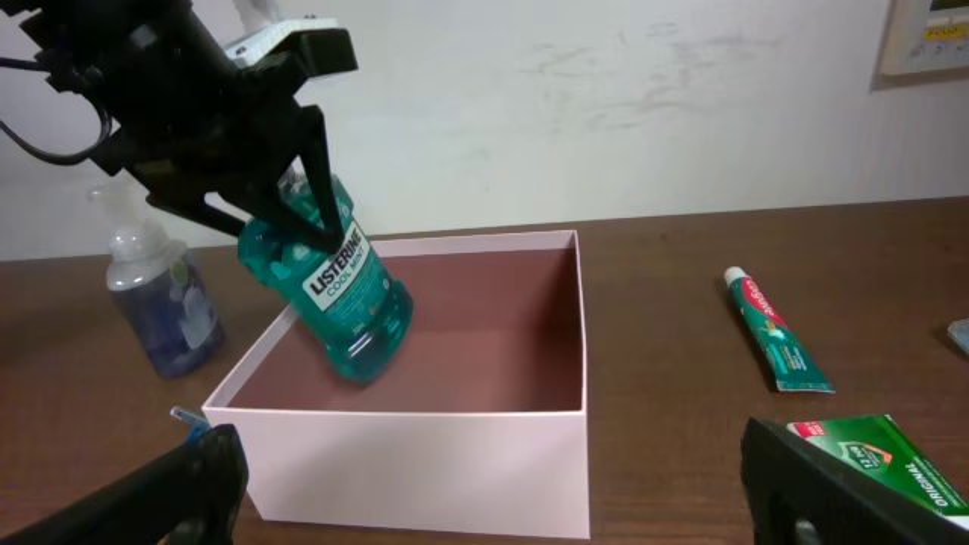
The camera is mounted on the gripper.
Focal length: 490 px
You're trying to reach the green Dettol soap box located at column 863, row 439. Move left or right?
Right
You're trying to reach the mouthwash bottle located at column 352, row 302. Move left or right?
Left
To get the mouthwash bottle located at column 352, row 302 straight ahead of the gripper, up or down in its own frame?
Down
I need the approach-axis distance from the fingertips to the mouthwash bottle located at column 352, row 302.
0.195 m
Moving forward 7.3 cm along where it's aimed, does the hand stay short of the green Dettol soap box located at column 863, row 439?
Yes
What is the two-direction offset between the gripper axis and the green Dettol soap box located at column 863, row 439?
Right: 0.200 m; down: 0.115 m
